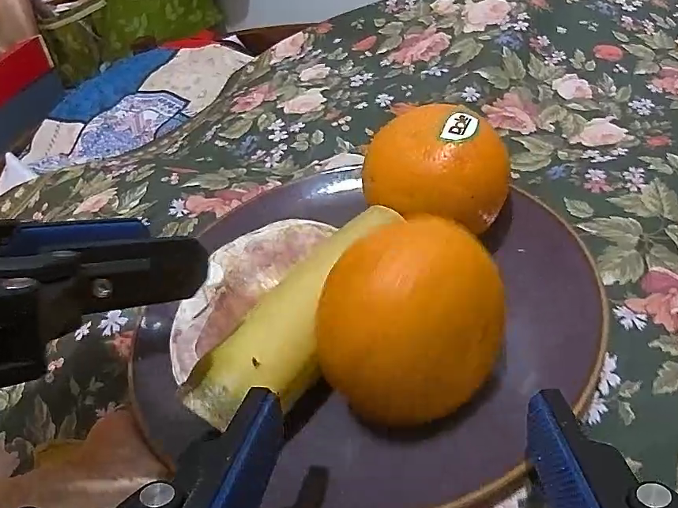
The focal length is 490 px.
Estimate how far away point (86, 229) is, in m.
0.14
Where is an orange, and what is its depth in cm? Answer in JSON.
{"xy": [408, 317], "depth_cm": 13.1}
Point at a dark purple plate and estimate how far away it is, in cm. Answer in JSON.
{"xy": [343, 475], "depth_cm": 14.3}
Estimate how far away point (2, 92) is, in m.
0.71
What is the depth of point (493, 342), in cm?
15.0
